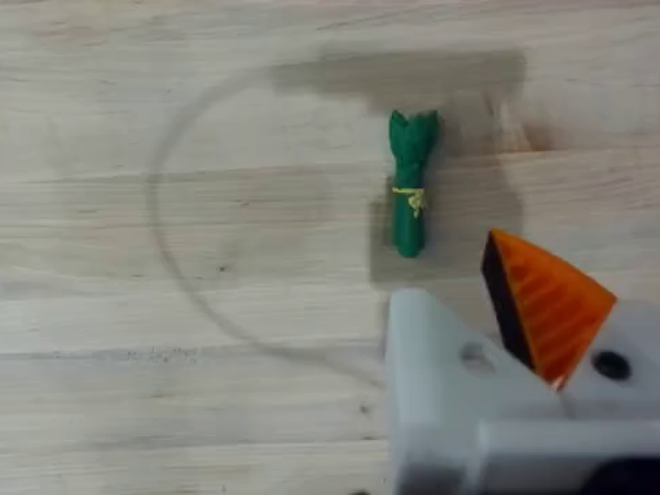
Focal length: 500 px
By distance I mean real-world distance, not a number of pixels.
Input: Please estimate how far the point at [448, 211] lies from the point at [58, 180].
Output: The distance is about 11.8 in.
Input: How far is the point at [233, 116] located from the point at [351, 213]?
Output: I get 4.5 in.
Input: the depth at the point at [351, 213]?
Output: Approximately 14.9 in.
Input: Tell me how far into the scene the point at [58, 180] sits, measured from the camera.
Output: Roughly 15.8 in from the viewpoint.
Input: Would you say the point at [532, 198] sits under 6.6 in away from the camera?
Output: no
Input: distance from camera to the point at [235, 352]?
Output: The camera is 15.5 in from the point at [235, 352].
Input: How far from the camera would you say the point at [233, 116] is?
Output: The depth is 15.1 in.
